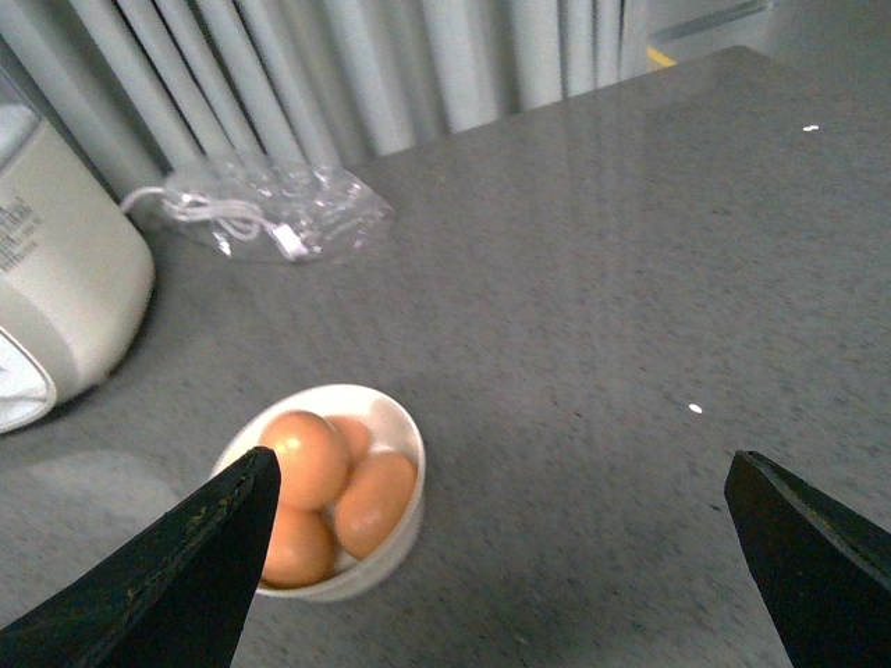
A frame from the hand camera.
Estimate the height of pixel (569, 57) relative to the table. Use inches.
approx. 1.4 inches
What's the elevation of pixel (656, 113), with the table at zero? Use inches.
approx. 0.0 inches
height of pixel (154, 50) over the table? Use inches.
approx. 6.5 inches
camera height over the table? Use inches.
approx. 11.0 inches
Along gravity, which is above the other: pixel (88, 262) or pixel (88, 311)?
pixel (88, 262)
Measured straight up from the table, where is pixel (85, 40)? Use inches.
approx. 7.2 inches
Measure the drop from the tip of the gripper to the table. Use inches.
approx. 7.5 inches
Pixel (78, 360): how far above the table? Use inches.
approx. 1.8 inches
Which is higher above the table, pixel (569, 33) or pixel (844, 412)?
pixel (569, 33)
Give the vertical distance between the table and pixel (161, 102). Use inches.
approx. 4.8 inches
